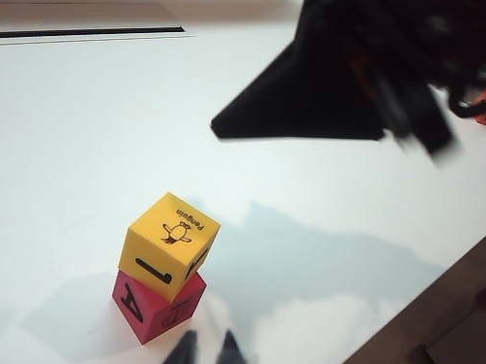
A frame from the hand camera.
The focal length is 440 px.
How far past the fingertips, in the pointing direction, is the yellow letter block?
7.2 in
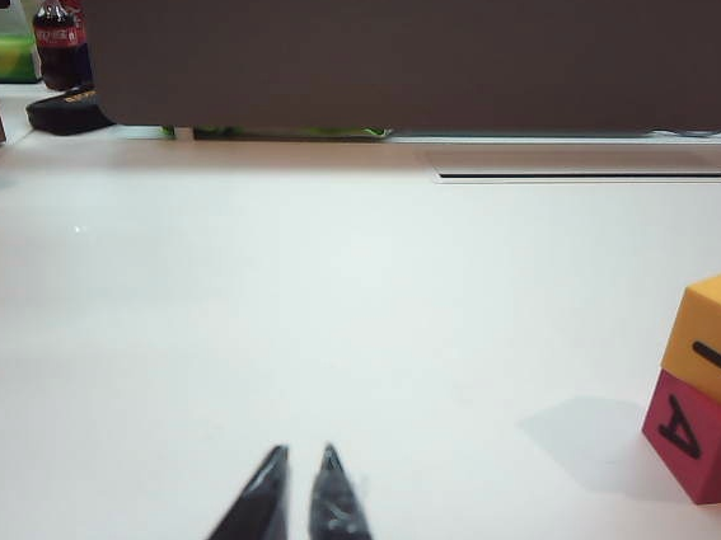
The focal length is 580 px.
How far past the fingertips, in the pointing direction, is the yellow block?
6.1 in
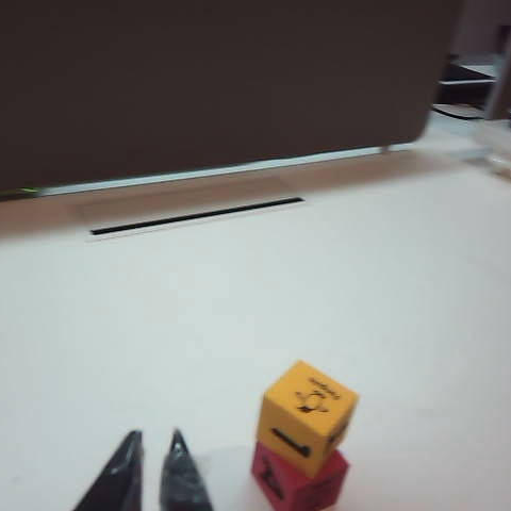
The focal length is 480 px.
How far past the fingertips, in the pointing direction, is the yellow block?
6.9 in
